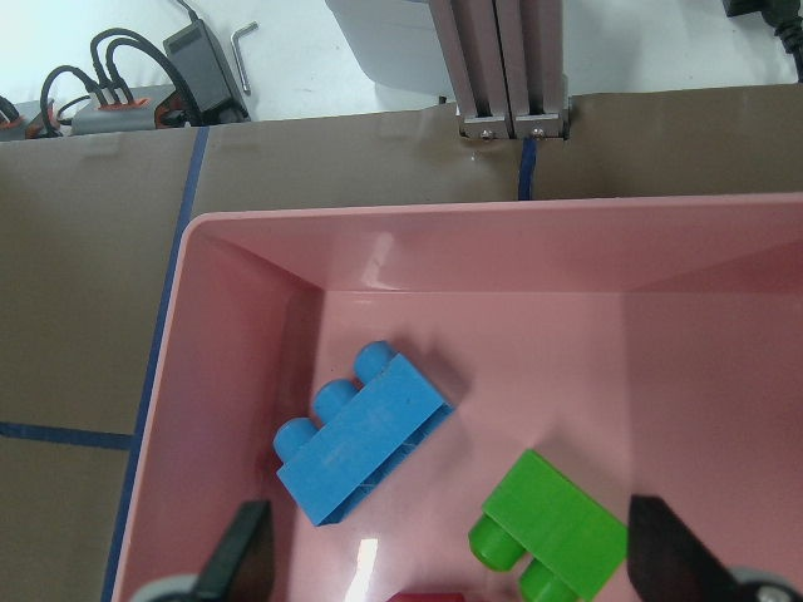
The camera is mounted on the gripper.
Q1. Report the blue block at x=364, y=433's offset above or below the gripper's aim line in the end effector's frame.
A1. Move the gripper 1.2 inches down.

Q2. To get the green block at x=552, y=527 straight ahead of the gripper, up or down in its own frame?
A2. Shift down.

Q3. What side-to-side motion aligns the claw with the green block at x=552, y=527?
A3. My estimate is 2.3 inches right.

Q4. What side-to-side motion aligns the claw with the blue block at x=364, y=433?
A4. My estimate is 1.3 inches left.

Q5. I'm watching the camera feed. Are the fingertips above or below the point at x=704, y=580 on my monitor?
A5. The fingertips appear above the point at x=704, y=580 in the camera image.

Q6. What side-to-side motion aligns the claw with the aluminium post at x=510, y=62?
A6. My estimate is 1.7 inches right.

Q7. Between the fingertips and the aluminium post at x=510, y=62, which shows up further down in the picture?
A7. The fingertips are further down in the picture.

